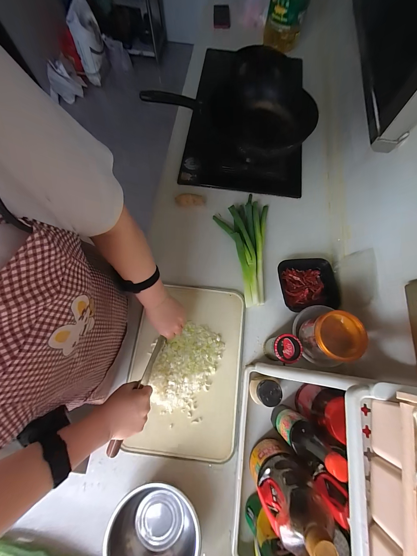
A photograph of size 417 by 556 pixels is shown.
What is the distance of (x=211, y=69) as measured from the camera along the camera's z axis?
2.930 ft

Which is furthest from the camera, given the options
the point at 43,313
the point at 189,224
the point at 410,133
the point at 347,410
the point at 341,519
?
the point at 189,224

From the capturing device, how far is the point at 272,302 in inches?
25.59

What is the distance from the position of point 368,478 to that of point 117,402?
0.396 metres

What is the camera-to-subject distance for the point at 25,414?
0.775ft

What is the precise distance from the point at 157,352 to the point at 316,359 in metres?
0.385

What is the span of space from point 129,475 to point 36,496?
25.7 centimetres

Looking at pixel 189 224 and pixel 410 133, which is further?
pixel 189 224

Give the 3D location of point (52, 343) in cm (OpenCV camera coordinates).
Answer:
(-16.6, 7.0, 23.7)

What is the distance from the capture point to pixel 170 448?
51.9 cm

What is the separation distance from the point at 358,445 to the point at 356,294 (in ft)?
1.184

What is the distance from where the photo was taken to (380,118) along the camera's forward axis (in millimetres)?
467

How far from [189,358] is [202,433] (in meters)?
0.176

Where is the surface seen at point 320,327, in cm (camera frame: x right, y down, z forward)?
(24.1, 10.5, 47.6)

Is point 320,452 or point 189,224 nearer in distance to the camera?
point 320,452

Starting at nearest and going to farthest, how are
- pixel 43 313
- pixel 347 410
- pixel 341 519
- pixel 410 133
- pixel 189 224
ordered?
1. pixel 43 313
2. pixel 347 410
3. pixel 341 519
4. pixel 410 133
5. pixel 189 224

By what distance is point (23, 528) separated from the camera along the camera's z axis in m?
0.475

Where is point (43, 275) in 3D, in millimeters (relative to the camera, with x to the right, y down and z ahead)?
(-154, -2, 208)

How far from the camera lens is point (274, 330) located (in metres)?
0.614

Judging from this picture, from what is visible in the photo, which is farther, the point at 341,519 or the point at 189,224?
the point at 189,224

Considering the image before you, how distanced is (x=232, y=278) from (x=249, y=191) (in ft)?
1.077

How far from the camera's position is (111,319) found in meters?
0.425

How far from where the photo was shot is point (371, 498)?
0.915 ft
